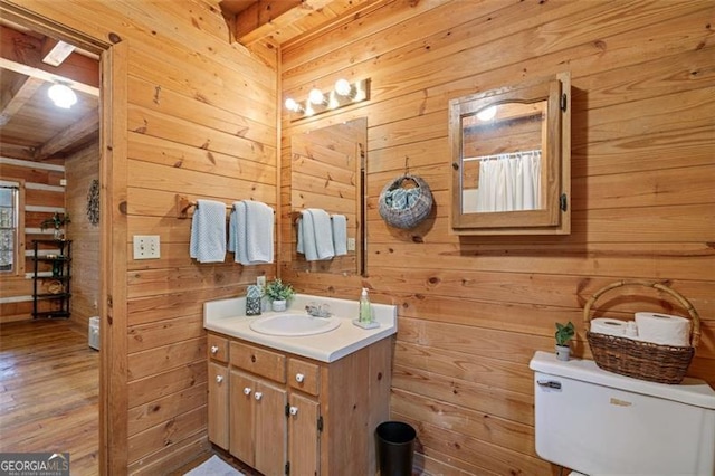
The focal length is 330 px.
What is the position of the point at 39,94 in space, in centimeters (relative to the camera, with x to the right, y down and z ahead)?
(-291, -131, 305)

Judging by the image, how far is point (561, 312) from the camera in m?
1.40

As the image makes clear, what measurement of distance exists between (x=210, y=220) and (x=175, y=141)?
0.46 meters

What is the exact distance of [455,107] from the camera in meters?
1.57

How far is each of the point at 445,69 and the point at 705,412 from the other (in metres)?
1.66

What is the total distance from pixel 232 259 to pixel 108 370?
81cm

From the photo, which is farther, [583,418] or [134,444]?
[134,444]

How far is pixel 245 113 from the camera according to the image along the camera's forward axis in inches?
84.7

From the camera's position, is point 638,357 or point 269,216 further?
point 269,216

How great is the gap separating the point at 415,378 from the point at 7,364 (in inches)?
156

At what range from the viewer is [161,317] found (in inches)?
69.0

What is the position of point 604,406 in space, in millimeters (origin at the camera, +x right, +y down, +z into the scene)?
(869, 591, 1171)

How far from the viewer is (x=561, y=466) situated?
1.30 m

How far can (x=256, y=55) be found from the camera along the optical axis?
7.29ft

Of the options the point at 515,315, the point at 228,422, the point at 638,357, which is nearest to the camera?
the point at 638,357

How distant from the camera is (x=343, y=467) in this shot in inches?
57.5

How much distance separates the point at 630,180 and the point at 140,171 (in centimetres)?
218

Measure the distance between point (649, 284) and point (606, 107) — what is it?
0.70 m

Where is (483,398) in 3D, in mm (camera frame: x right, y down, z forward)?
(589, 751, 1562)

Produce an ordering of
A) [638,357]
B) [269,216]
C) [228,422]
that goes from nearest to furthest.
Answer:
[638,357] < [228,422] < [269,216]

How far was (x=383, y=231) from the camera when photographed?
1.89 m

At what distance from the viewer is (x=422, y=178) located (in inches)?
68.6

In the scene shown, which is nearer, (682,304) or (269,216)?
(682,304)
